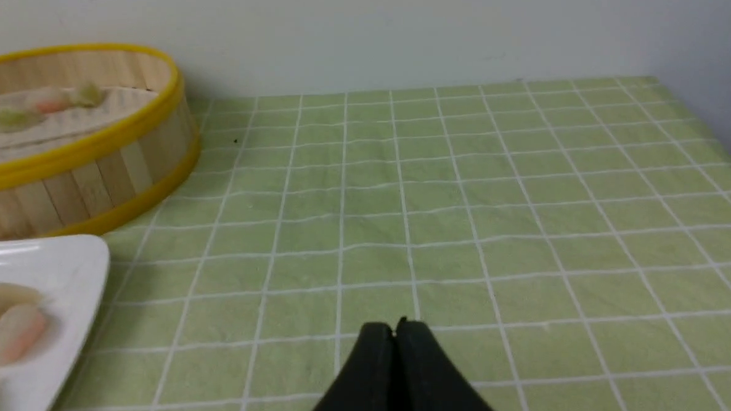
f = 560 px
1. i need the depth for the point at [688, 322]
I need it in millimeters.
roughly 312 mm
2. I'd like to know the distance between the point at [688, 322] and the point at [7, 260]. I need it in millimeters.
roughly 427 mm
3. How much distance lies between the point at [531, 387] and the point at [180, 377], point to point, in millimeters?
roughly 186 mm
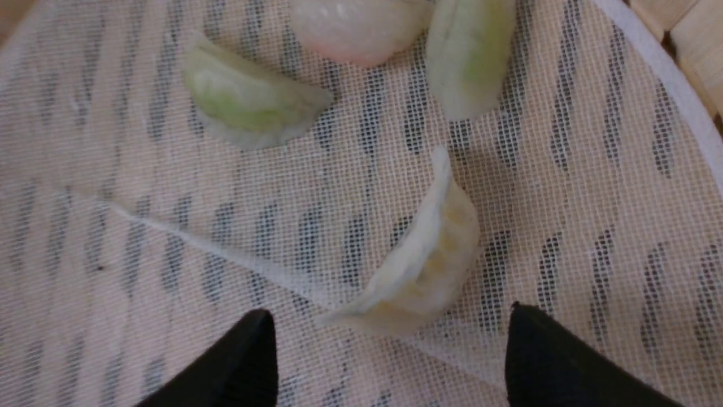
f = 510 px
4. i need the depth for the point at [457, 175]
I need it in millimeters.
roughly 146 mm
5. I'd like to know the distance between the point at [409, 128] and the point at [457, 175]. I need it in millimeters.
roughly 20 mm
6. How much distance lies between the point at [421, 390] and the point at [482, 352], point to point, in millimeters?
roughly 20 mm
